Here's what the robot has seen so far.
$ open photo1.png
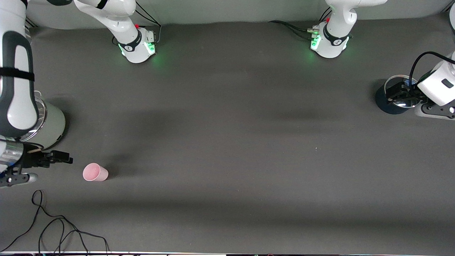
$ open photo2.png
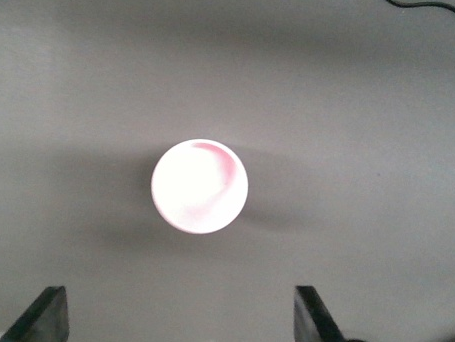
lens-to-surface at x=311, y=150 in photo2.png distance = 39 cm
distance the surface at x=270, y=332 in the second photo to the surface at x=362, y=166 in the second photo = 20 cm
